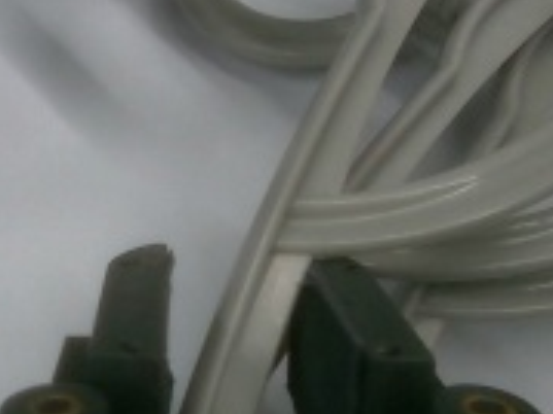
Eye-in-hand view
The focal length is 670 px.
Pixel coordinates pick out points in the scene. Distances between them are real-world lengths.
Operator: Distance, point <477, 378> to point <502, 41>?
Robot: roughly 5.5 cm
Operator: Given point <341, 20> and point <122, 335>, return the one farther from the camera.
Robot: That would be point <341, 20>.
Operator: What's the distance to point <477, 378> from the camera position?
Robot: About 11.7 cm from the camera.
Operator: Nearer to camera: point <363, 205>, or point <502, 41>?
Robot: Point <363, 205> is closer to the camera.
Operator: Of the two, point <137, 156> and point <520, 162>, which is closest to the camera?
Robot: Point <520, 162> sits closer.
